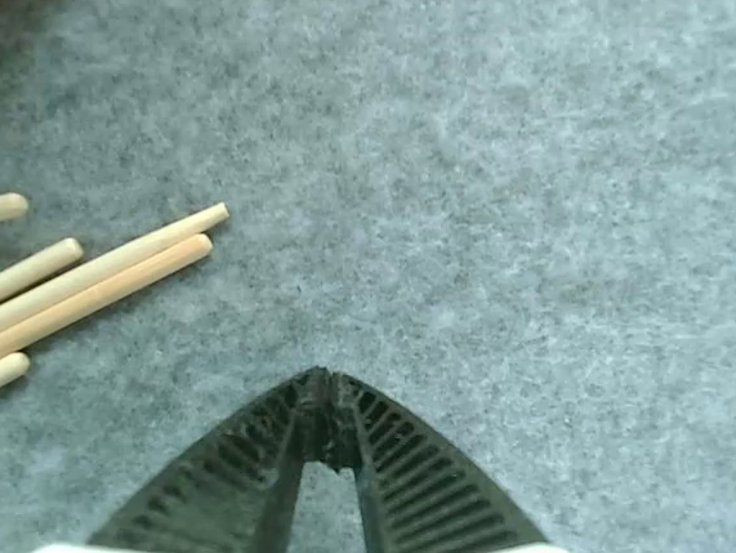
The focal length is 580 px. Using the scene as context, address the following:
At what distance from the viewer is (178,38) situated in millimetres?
153

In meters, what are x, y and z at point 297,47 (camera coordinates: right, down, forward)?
(-0.019, -0.060, 0.152)

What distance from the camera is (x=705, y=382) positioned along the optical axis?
137mm

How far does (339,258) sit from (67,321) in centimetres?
6.6

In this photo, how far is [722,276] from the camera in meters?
0.14

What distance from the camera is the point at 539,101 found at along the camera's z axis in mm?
148

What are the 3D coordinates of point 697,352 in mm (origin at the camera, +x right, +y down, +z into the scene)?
(78, 18, 138)

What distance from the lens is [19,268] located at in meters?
0.14

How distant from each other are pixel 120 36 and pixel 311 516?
130mm

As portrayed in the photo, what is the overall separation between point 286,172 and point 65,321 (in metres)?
0.06

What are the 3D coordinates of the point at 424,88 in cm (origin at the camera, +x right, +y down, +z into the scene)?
(1.5, -4.8, 14.9)

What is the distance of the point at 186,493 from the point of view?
82 mm

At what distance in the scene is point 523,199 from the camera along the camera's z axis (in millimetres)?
145

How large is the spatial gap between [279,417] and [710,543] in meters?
0.10

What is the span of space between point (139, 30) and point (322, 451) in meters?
0.12

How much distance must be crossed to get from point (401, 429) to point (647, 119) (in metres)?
0.10

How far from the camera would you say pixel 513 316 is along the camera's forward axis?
0.460 feet

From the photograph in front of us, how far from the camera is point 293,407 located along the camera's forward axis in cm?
10.5
